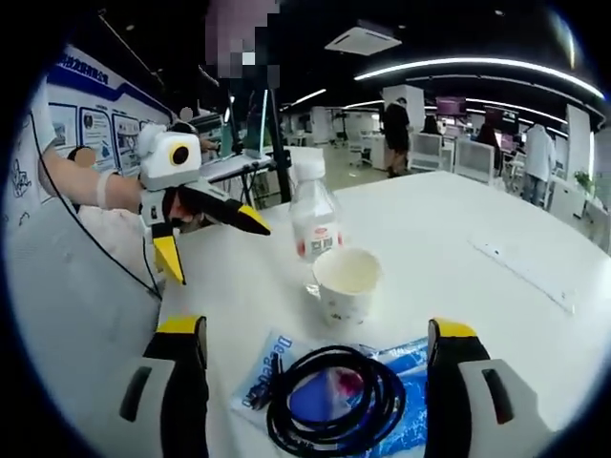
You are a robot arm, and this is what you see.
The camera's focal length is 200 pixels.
What's the extra depth of the cup near (346, 281) beyond the coil near (334, 396), in cm? Round it. Answer: 7
Depth of the spot at (357, 177) minus depth of the packet near (406, 367), in cm? Round it. Answer: 350
which is nearer, the spot at (413, 215) or the bottle near (315, 224) Answer: bottle near (315, 224)
